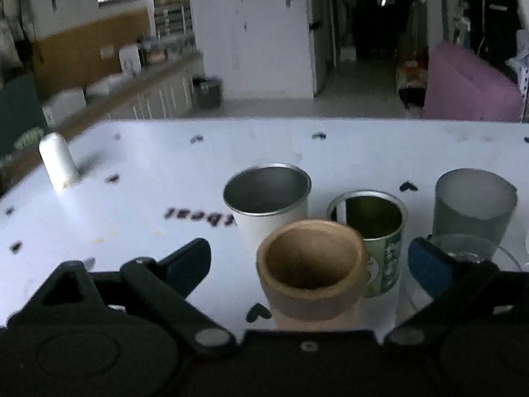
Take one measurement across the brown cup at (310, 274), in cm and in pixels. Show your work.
Actual size ≈ 6.4 cm
Endpoints: (259, 276), (366, 273)
Size in the image = sqrt((366 - 259)^2 + (276 - 273)^2) = 107 px
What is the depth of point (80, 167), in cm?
58.0
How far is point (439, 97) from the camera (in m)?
1.21
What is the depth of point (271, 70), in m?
2.89
